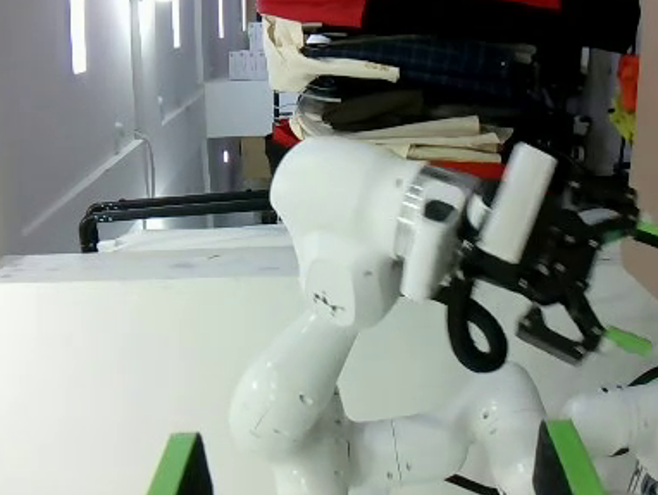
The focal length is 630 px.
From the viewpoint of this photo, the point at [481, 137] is 1.9 m away.
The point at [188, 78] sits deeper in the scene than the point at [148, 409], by 3.3 m.
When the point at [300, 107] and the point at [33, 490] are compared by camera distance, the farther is the point at [33, 490].
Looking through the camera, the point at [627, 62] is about 1.8 m away.
